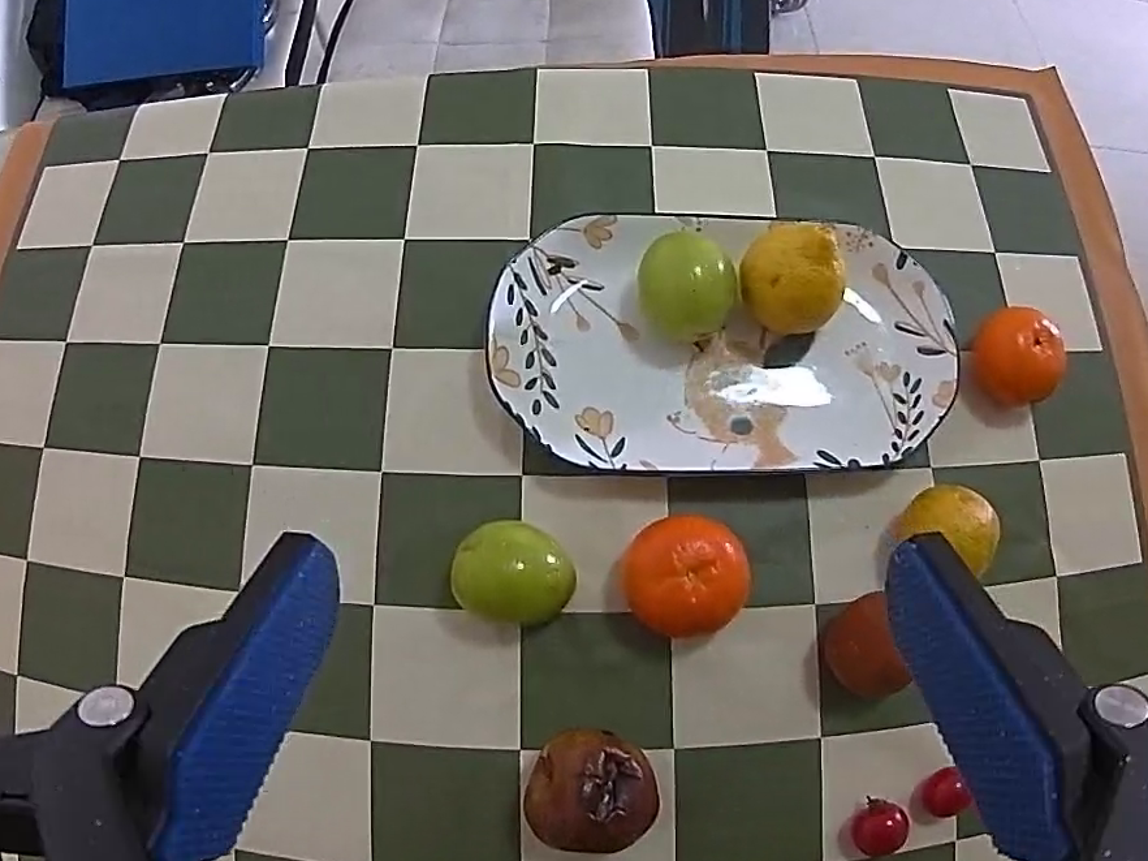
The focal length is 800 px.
How wide is the green fruit near x=683, y=274, so I know how far to open the claw? [cm]
5.3 cm
how wide would u say the yellow fruit near x=793, y=274 is
[cm]
5.7 cm
teleop here, will the green apple near x=510, y=573 fit between the pads at 10 cm open? Return a boolean.
true
Q: distance between the deer-print plate near x=618, y=397 and the checkered cloth near x=236, y=326? [cm]
23.9 cm
